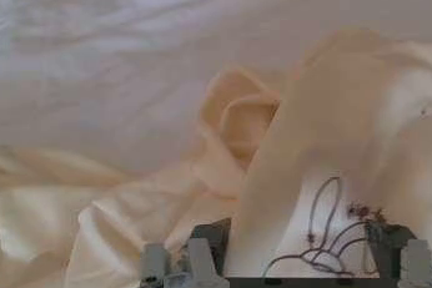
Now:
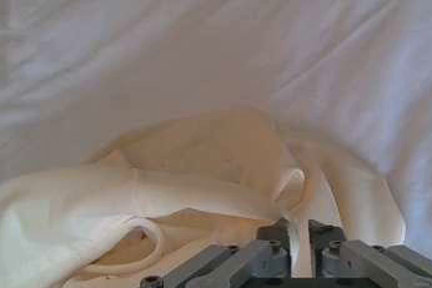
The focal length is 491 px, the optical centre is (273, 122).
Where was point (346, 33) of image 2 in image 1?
out of view
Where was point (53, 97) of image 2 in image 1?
[169, 30]
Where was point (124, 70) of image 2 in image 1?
[259, 14]
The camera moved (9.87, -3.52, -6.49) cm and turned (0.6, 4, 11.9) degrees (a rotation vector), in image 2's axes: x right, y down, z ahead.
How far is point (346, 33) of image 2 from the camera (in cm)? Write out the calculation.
Same point in image 1: out of view, so can't triangulate
Depth ≈ 41.6 cm
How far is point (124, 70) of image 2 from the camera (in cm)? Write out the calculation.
Same point in image 1: (259, 14)
Lens distortion: small
Without the rotation = (259, 14) rotated by (-0.6, -4, -11.9) degrees = (203, 27)
Disparity in x = 203 − 124 = 79 px
Pixels from centre = 203 − 273 = -70 px
Depth = (focal length × move right − pixels from centre × move ahead) ÷ disparity = (491 × 9.87 − (-70) × (-6.49)) ÷ 79 = (4846.17 − 454.3) ÷ 79 = 4391.87 ÷ 79 = 55.6 cm
